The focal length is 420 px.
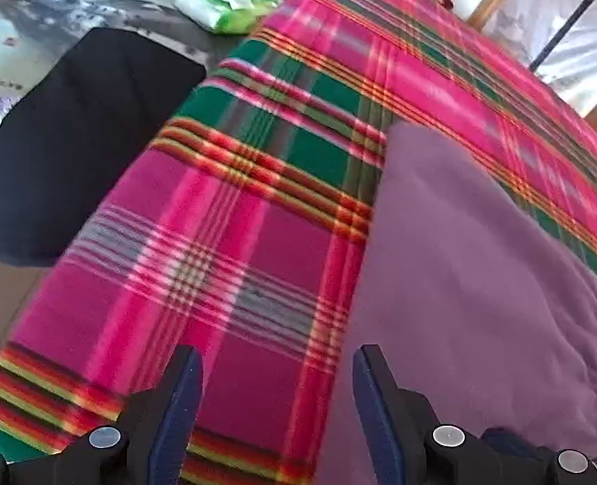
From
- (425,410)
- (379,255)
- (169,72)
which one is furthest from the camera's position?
(169,72)

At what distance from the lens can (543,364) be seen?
0.614ft

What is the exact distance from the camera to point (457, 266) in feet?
0.637

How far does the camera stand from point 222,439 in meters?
0.137

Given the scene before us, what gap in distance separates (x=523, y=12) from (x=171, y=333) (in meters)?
1.909

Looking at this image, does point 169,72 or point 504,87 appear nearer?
point 169,72

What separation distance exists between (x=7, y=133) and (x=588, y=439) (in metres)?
0.438

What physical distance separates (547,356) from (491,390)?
52 mm

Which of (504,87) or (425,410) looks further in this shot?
(504,87)

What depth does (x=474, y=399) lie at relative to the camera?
162 millimetres

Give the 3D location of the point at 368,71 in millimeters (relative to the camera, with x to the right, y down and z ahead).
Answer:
(59, -141, 328)

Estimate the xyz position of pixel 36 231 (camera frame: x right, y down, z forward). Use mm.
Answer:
(-198, -8, 277)

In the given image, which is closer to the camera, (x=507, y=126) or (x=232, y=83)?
(x=232, y=83)

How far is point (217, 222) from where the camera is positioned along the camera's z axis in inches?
7.35

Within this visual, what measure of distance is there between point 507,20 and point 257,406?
6.193 feet

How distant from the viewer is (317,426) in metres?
0.153

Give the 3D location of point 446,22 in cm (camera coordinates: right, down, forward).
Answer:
(22.8, -33.3, 55.6)

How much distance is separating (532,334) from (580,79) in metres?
1.988

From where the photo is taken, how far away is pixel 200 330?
15.6 centimetres

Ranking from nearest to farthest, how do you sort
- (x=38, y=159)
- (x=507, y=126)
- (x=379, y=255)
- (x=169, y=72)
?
(x=379, y=255) < (x=38, y=159) < (x=169, y=72) < (x=507, y=126)

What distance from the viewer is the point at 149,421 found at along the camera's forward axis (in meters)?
0.081

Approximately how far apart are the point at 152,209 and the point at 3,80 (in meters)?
0.300

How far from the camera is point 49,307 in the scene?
13.5cm
